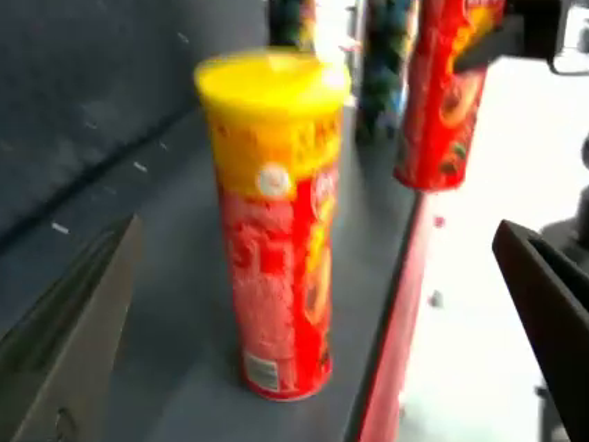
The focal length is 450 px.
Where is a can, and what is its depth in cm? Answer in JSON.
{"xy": [459, 17], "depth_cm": 34.0}
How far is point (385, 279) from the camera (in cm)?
41.2
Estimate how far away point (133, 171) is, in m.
0.517
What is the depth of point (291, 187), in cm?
21.5
